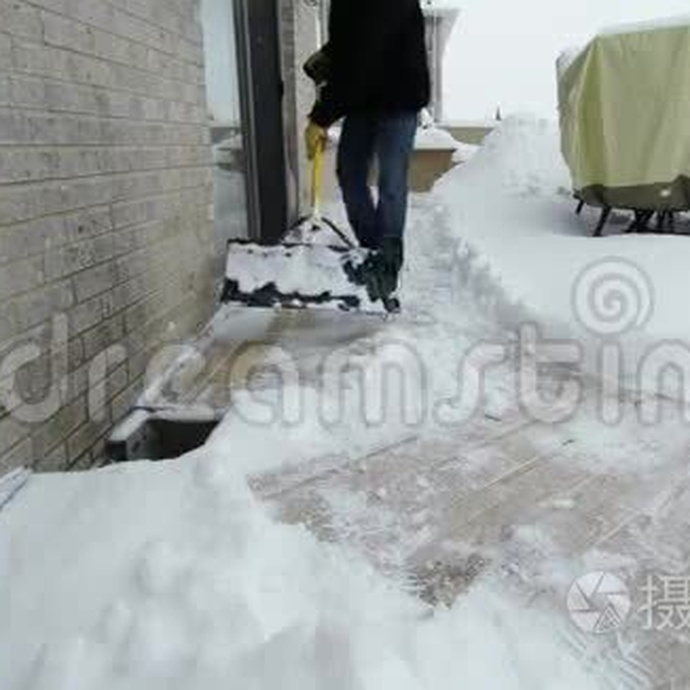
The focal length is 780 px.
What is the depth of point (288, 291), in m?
3.034
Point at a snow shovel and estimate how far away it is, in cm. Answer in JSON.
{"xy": [305, 267], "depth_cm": 306.5}
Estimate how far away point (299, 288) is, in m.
3.038
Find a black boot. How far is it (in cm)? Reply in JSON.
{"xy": [386, 274], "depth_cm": 313.0}
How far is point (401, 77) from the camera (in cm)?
310.3
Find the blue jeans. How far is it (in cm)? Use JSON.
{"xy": [392, 172], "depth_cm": 323.6}
